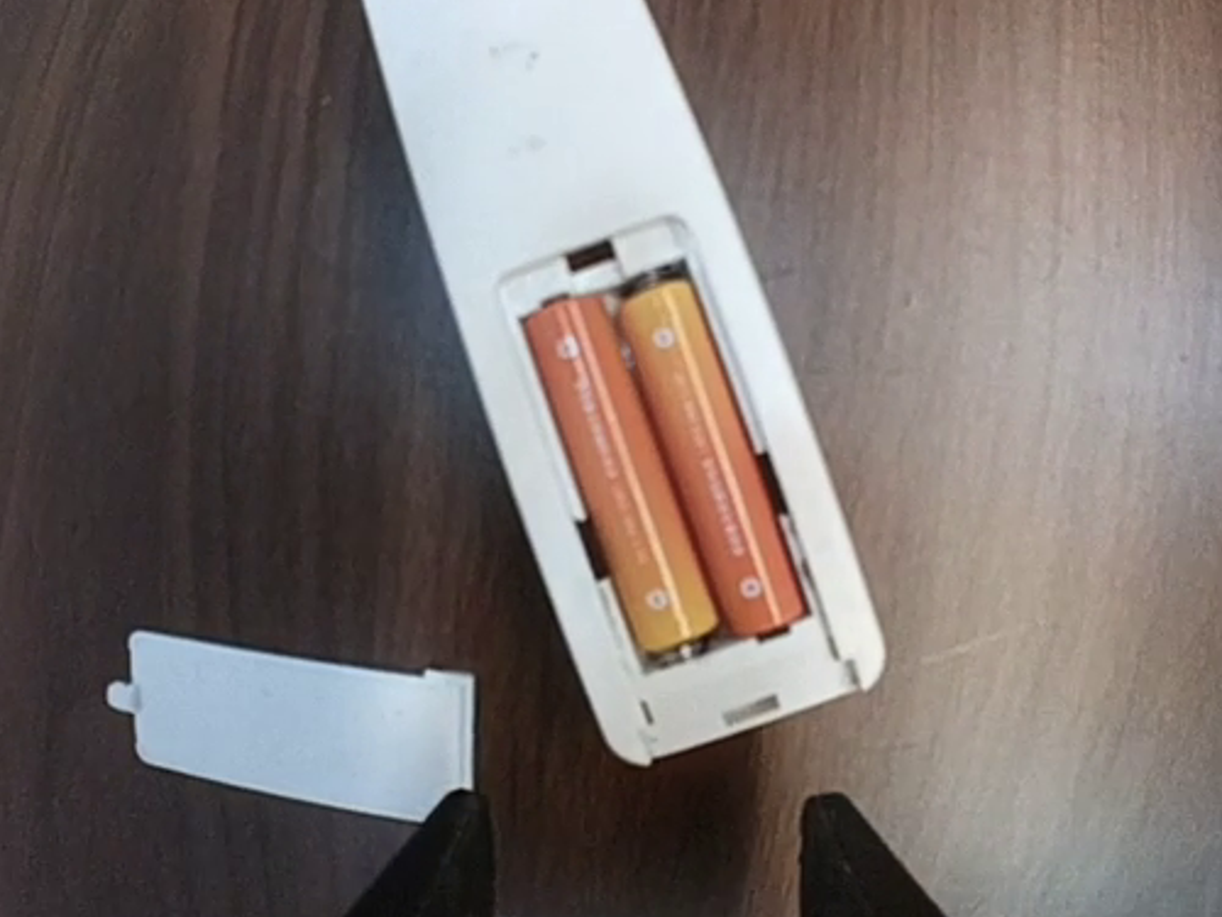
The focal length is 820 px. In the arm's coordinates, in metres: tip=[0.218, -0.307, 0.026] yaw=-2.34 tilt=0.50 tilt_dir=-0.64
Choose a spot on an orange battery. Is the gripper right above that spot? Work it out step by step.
Orange battery: pixel (607, 436)
Where the gripper would land: (655, 777)
Error right in the image ~ -0.004 m
Error up in the image ~ 0.049 m
Image right, in the arm's axes = (cos(yaw), sin(yaw)) = (cos(-2.34), sin(-2.34)) = (-0.696, -0.718)
Image up, in the arm's axes = (-sin(yaw), cos(yaw)) = (0.718, -0.696)
Move = error right * image right + error up * image up = -0.004 * (-0.696, -0.718) + 0.049 * (0.718, -0.696) = (0.038, -0.031) m
New position = tip + move = (0.218, -0.307) + (0.038, -0.031) = (0.256, -0.338) m
Distance to move = sqrt(0.038**2 + (-0.031)**2) = 0.049 m
Lined up (within 0.02 m)? 0.049 >= 0.02, so no
